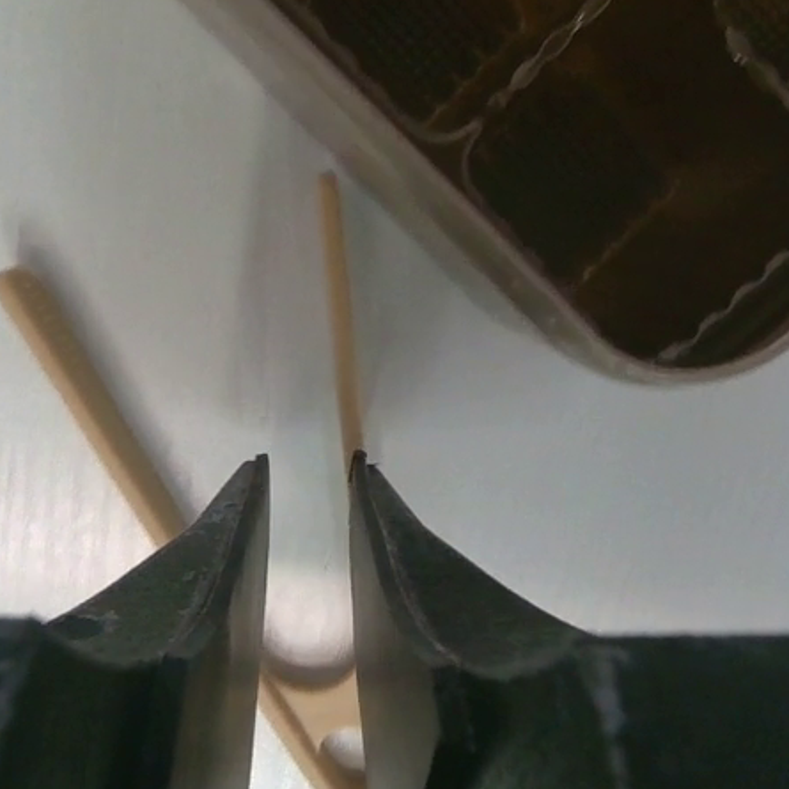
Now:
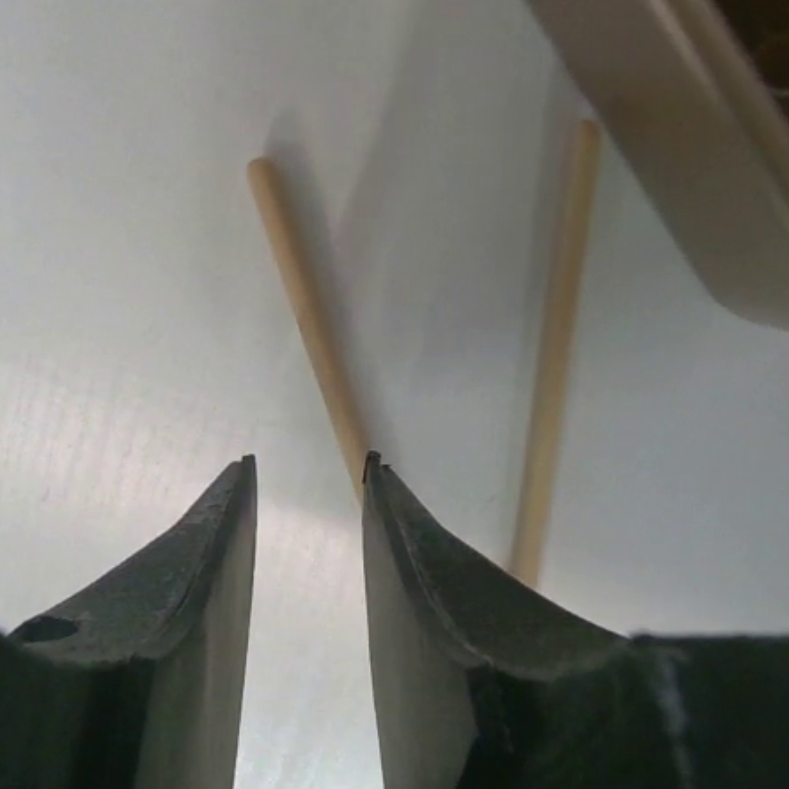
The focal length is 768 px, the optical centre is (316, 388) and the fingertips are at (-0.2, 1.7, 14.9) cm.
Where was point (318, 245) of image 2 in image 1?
[91, 339]
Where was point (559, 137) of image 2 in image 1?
[306, 191]
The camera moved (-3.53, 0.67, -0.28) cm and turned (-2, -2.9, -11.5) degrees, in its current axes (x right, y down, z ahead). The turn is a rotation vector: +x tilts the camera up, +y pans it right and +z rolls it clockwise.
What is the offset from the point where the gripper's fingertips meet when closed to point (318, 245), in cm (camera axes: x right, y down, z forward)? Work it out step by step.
Match in image 1: (91, 339)
Lens distortion: small
With the camera's turn undone = (91, 339) rotated by (2, 2.9, 11.5) degrees = (148, 273)
Shift in x = 148 - 318 = -170 px
Pixels from centre = 148 - 316 = -168 px
Depth = (focal length · move right - pixels from centre · move ahead) / shift = (768 · (-3.53) - (-168) · (-0.28)) / (-170) = (-2711.04 - 47.04) / (-170) = -2758.08 / (-170) = 16.2 cm
Right of the camera = (x - centre x) · depth / focal length = (318 - 316) · 16.2 / 768 = 0.0 cm
Down from the camera = (y - centre y) · depth / focal length = (245 - 388) · 16.2 / 768 = -3.0 cm
Offset = (right, down, depth) - fingertips = (0.0, -3.0, 16.2) - (-0.2, 1.7, 14.9) = (0.2, -4.7, 1.3) cm
Between the fingers? no
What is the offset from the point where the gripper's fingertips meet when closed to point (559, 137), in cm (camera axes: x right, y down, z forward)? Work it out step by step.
Match in image 1: (306, 191)
Lens distortion: small
With the camera's turn undone = (306, 191) rotated by (2, 2.9, 11.5) degrees = (387, 168)
Shift in x = 387 - 559 = -172 px
Pixels from centre = 387 - 316 = 71 px
Depth = (focal length · move right - pixels from centre · move ahead) / shift = (768 · (-3.53) - 71 · (-0.28)) / (-172) = (-2711.04 - (-19.88)) / (-172) = -2691.16 / (-172) = 15.6 cm
Right of the camera = (x - centre x) · depth / focal length = (559 - 316) · 15.6 / 768 = 4.9 cm
Down from the camera = (y - centre y) · depth / focal length = (137 - 388) · 15.6 / 768 = -5.1 cm
Offset = (right, down, depth) - fingertips = (4.9, -5.1, 15.6) - (-0.2, 1.7, 14.9) = (5.1, -6.8, 0.7) cm
Between the fingers? no
